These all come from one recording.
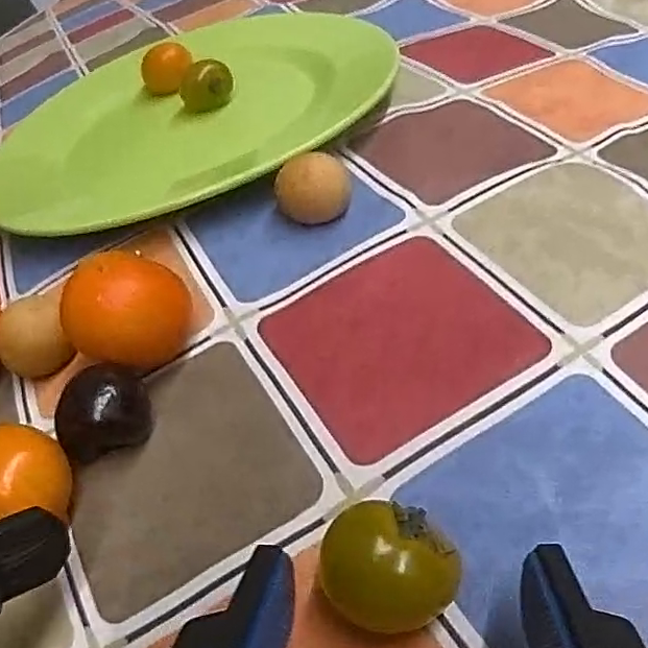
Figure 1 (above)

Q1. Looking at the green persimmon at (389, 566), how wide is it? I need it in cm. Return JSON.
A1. {"result_cm": 2.9}

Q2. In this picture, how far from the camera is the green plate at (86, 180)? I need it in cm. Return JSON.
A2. {"result_cm": 26.8}

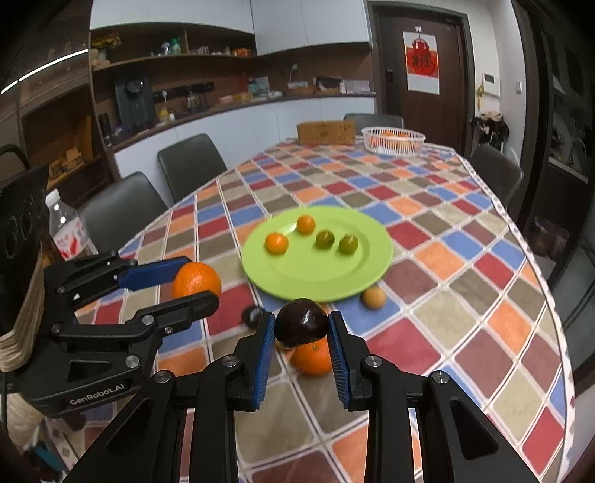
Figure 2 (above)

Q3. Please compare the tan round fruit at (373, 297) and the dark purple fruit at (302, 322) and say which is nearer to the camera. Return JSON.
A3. {"result": "dark purple fruit"}

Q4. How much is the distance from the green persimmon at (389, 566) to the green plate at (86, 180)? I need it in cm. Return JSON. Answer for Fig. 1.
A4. {"result_cm": 24.8}

